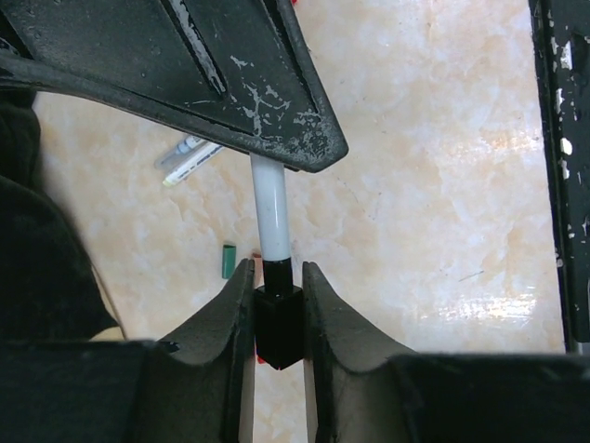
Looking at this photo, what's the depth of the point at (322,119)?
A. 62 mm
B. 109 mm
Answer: B.
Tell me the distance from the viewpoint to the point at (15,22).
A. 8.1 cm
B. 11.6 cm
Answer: A.
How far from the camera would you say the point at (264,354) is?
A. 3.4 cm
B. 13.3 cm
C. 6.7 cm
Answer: B.
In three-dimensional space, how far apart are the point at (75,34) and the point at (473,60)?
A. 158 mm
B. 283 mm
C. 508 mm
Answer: B.
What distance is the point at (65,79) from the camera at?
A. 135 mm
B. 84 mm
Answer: B.
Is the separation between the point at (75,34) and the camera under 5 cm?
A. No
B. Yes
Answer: A.
